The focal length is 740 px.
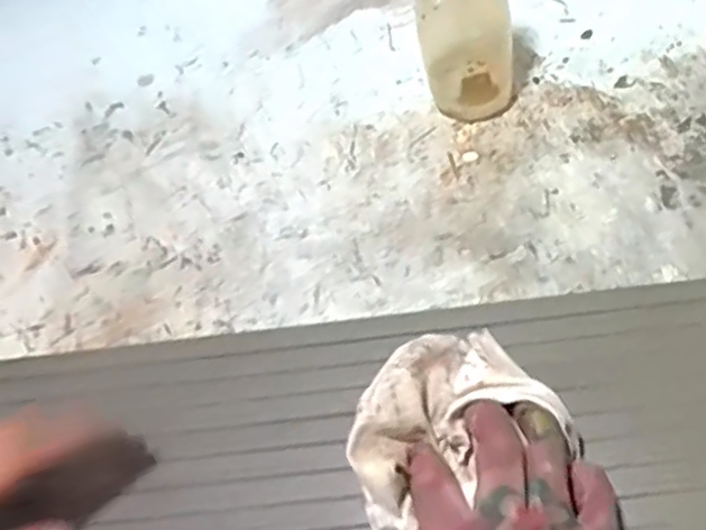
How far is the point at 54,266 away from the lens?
65.3cm

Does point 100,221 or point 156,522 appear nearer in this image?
point 156,522

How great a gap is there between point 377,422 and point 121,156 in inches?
16.74

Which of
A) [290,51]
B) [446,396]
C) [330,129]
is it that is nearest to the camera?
[446,396]

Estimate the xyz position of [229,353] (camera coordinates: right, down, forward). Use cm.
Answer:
(-7.4, 5.3, 49.3)

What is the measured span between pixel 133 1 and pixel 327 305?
0.475m

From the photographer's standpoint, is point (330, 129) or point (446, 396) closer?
point (446, 396)

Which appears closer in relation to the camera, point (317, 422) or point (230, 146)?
point (317, 422)

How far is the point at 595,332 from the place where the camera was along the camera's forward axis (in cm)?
43.9

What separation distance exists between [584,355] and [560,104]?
0.878ft

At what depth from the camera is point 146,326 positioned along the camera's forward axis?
598 millimetres

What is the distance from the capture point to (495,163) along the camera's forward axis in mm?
599

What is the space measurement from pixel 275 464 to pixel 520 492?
15.6cm

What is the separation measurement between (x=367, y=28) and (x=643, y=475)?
0.496 m

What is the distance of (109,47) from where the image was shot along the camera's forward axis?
80.3 centimetres

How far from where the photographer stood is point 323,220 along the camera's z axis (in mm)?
609

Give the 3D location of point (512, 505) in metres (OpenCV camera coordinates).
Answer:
(0.074, 0.109, 0.346)

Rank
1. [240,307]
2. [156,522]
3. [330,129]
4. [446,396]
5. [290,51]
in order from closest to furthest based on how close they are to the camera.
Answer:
[446,396] < [156,522] < [240,307] < [330,129] < [290,51]

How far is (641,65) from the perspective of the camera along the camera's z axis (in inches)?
24.24

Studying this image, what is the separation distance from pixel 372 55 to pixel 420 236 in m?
0.217

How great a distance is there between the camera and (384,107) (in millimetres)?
658

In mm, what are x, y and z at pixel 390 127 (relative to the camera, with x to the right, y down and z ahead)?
(33, -122, 648)

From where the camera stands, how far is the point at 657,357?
0.420 metres
